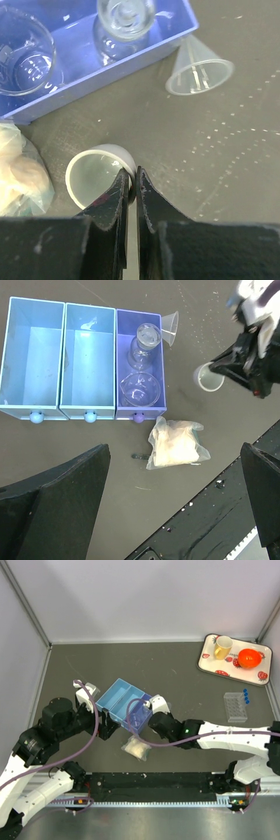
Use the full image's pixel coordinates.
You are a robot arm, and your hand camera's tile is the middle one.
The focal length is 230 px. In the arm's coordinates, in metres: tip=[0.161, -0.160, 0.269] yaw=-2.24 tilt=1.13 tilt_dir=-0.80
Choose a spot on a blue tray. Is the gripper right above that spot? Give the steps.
Blue tray: at (32, 350)
Going straight down, the gripper lands at: (136, 466)
Offset right in the image: about -0.183 m
Offset up in the image: about 0.189 m
Image right, in the arm's axes = (cos(yaw), sin(yaw)) = (cos(-2.24), sin(-2.24)) = (-0.620, -0.784)
Image up, in the arm's axes = (-sin(yaw), cos(yaw)) = (0.784, -0.620)
Move = offset right * image right + offset up * image up = -0.183 * (-0.620, -0.784) + 0.189 * (0.784, -0.620) = (0.262, 0.026) m
Goal = tip + move = (0.161, -0.160) + (0.262, 0.026) = (0.423, -0.134) m
Distance to move = sqrt(0.262^2 + 0.026^2) = 0.263 m
Lined up (within 0.02 m)? 0.263 >= 0.02, so no
